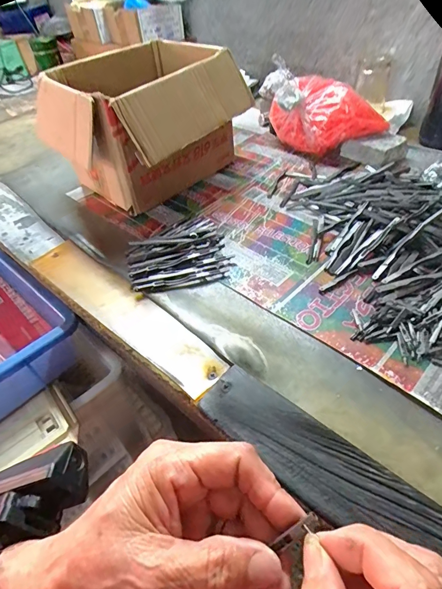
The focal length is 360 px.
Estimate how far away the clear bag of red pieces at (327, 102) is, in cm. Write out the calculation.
Edges: (271, 81), (388, 130)
Physical size ≈ 19.3 cm
Size in the image = sqrt((388 - 271)^2 + (130 - 81)^2) = 127 px
Depth = focal length * physical size / size in the image = 360 * 19.3 / 127 = 54.7 cm
